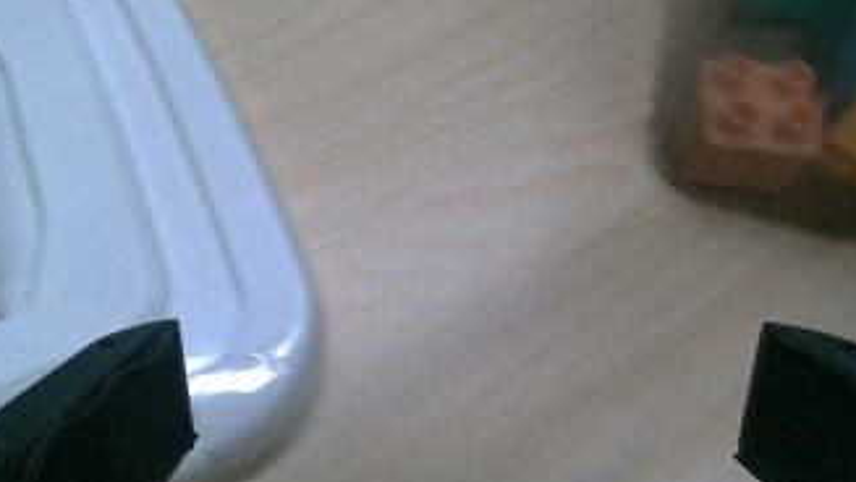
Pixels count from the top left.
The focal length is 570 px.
Along the camera's viewing axis, the orange block at (749, 140) is 17 cm out.
Edge to edge, the orange block at (749, 140) spans 4 cm.
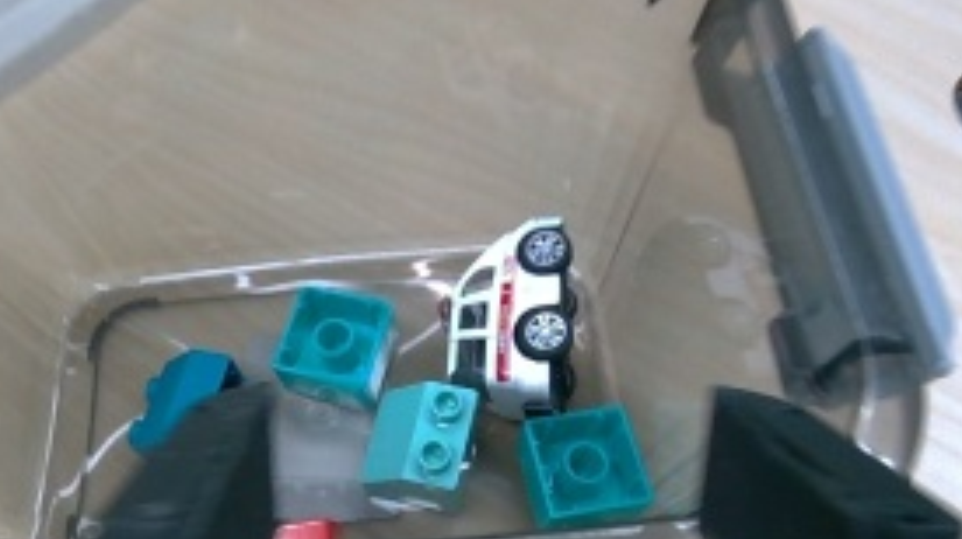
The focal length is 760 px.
Along the camera's viewing axis, the white toy car at (508, 309) is 23 cm out.
Edge to edge, the white toy car at (508, 309) spans 4 cm.
